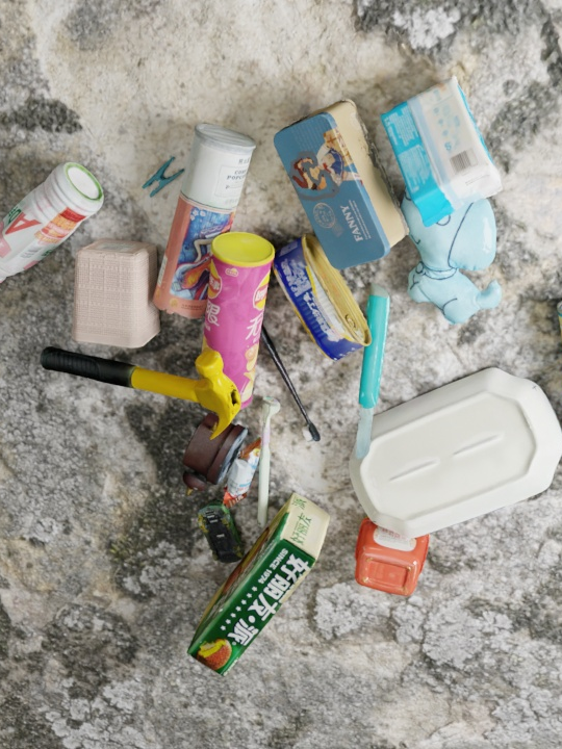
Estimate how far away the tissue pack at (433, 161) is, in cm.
100.4
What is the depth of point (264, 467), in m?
1.23
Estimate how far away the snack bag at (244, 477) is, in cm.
122.5
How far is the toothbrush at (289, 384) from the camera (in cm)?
118.8
